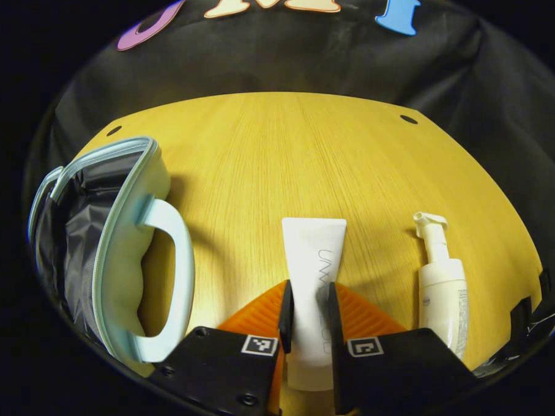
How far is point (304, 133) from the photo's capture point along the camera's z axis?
0.311 metres

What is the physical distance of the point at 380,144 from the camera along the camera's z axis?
295 mm

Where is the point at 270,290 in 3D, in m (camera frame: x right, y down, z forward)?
(-0.007, 0.067, 0.128)

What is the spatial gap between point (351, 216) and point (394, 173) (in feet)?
0.404

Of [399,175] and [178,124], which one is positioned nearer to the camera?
[399,175]

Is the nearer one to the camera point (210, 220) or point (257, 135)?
point (210, 220)

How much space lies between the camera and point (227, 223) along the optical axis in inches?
7.61

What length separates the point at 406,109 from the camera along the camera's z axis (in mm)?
470

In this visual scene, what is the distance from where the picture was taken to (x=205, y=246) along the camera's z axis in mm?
176

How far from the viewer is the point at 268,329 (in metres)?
0.083

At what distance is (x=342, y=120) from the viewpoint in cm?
35.3

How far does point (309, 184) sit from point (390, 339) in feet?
0.650

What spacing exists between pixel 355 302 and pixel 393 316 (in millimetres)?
67

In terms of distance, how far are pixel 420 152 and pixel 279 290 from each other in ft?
1.202

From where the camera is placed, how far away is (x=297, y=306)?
0.124 meters

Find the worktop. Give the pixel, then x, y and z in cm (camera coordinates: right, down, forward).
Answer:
(302, 156), at (3.4, -8.3, 26.5)

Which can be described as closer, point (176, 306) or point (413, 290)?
point (176, 306)

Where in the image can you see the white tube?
(312, 272)

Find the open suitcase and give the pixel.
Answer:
[106,241]

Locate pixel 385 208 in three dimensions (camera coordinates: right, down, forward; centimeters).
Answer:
(12.4, 0.1, 20.2)
